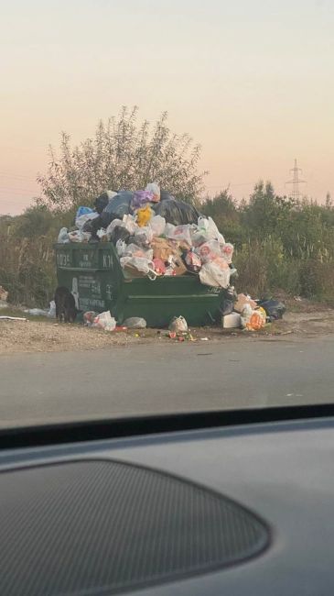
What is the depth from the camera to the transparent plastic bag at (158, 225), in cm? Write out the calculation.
Opposite edges: (158, 214), (158, 236)
Actual span across the view ≈ 37.2 cm
Span in pixels = 236 − 214 = 22 px
Focal length ≈ 730 px
Depth = focal length × actual span / span in pixels = 730 × 37.2 / 22 = 1234.4 cm
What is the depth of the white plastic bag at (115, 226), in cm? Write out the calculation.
Opposite edges: (106, 232), (122, 221)
Actual span across the view ≈ 33.8 cm
Span in pixels = √((122 − 106)² + (232 − 221)²) = 19 px
Depth = focal length × actual span / span in pixels = 730 × 33.8 / 19 = 1298.6 cm
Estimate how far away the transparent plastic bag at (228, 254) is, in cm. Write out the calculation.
Opposite edges: (228, 242), (228, 264)
Actual span across the view ≈ 37.7 cm
Span in pixels = 264 − 242 = 22 px
Depth = focal length × actual span / span in pixels = 730 × 37.7 / 22 = 1251.0 cm
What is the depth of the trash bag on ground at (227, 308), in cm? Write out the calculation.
Opposite edges: (227, 298), (227, 314)
Actual span across the view ≈ 27.9 cm
Span in pixels = 314 − 298 = 16 px
Depth = focal length × actual span / span in pixels = 730 × 27.9 / 16 = 1272.9 cm
